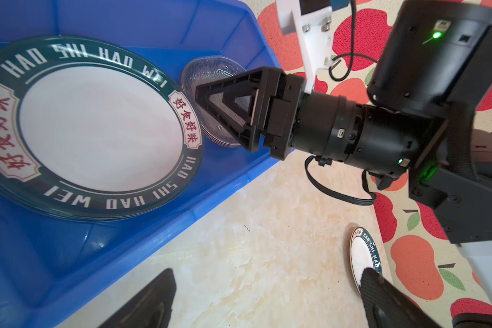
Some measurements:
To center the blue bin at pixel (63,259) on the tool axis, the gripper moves 18.2 cm left and 5.8 cm down.
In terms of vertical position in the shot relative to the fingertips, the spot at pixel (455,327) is further down.
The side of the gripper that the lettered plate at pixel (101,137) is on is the left.
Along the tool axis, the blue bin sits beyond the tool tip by 5.9 cm.
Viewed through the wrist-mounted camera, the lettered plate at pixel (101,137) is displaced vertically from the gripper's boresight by 2.4 cm up.
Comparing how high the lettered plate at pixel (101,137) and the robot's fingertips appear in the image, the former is higher.
